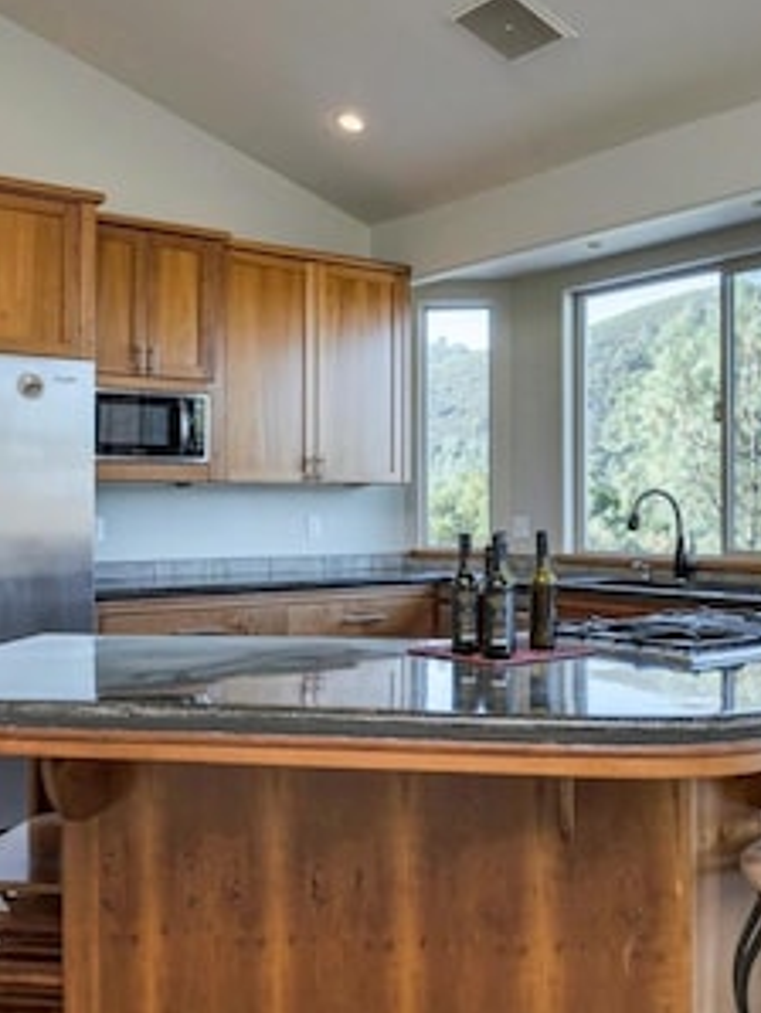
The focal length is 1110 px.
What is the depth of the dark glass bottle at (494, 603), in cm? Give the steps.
Edge pixels: (497, 531), (497, 659)
Physical span ≈ 26.1 cm
Span in pixels = 659 − 531 = 128 px
Depth = focal length × physical span / span in pixels = 1110 × 26.1 / 128 = 226.3 cm
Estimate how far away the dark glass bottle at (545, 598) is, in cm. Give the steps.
Edge pixels: (544, 530), (543, 651)
Physical span ≈ 25.0 cm
Span in pixels = √((544 − 543)² + (651 − 530)²) = 121 px
Depth = focal length × physical span / span in pixels = 1110 × 25.0 / 121 = 229.3 cm
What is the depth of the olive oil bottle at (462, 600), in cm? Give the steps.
Edge pixels: (464, 531), (464, 655)
Physical span ≈ 25.7 cm
Span in pixels = 655 − 531 = 124 px
Depth = focal length × physical span / span in pixels = 1110 × 25.7 / 124 = 230.1 cm
